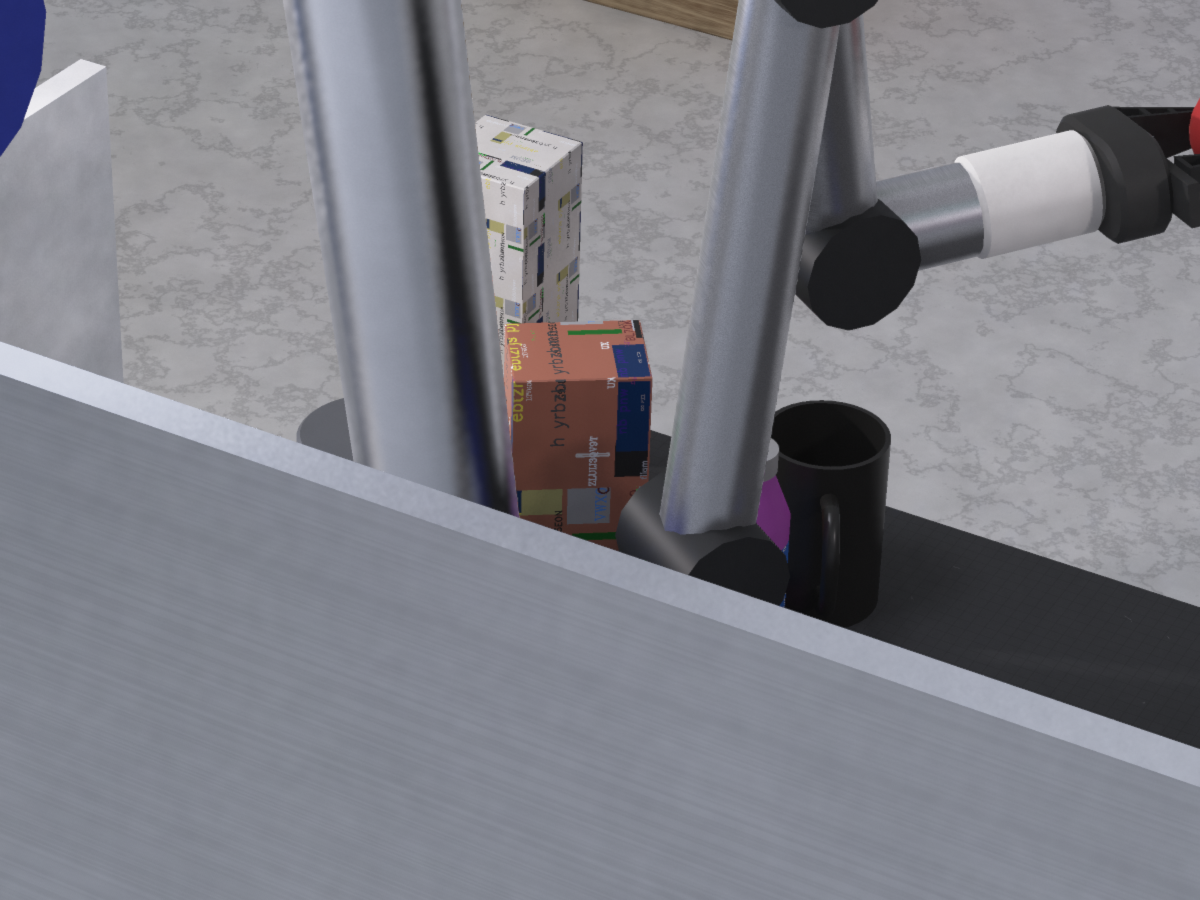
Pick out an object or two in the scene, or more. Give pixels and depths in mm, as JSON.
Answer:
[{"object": "mug", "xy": [833, 506], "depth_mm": 1952}]

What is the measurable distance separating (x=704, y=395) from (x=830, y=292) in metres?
0.080

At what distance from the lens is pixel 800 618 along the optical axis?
1.298 m

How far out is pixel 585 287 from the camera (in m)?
3.631

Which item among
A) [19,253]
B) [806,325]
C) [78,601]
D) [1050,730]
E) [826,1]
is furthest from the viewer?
[806,325]

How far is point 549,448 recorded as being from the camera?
79.50 inches

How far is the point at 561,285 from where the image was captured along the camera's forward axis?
83.77 inches

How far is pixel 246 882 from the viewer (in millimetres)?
1496

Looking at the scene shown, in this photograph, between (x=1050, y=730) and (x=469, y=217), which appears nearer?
(x=1050, y=730)

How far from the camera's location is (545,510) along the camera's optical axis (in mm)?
2042

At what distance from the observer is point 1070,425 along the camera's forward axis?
3434 millimetres

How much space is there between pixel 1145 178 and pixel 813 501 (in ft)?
1.086

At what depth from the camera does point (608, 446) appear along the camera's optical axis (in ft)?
6.636

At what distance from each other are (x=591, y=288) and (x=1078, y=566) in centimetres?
65.3

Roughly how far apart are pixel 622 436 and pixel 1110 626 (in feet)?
0.976

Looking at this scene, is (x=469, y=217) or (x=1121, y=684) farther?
(x=1121, y=684)

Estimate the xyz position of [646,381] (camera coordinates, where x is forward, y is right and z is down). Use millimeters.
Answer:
(2002, 26, -38)

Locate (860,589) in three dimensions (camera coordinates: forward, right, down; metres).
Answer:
(2.010, 0.147, 0.079)
